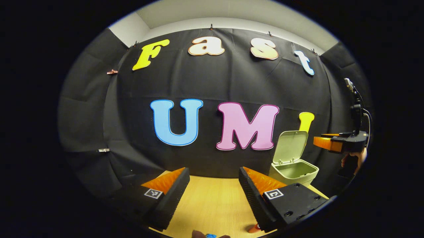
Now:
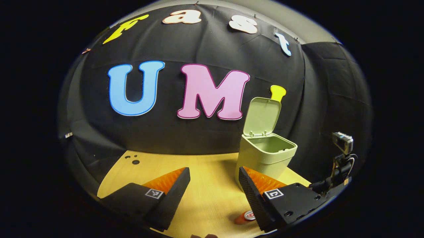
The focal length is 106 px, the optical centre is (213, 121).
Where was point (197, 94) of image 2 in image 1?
[233, 130]
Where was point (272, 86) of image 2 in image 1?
[300, 114]
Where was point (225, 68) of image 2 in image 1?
[256, 103]
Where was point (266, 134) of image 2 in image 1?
[294, 161]
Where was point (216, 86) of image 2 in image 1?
[250, 122]
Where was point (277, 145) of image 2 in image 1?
[301, 171]
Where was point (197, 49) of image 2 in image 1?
[229, 86]
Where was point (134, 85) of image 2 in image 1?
[177, 120]
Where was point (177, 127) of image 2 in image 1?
[215, 156]
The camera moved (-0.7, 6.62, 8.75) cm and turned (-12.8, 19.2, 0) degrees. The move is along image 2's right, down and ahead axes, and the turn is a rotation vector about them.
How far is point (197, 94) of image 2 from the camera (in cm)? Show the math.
In image 1: (233, 130)
Lens distortion: too large to triangulate
Depth ≈ 48.7 cm
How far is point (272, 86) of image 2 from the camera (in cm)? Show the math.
In image 1: (300, 114)
Lens distortion: too large to triangulate
Depth ≈ 57.0 cm
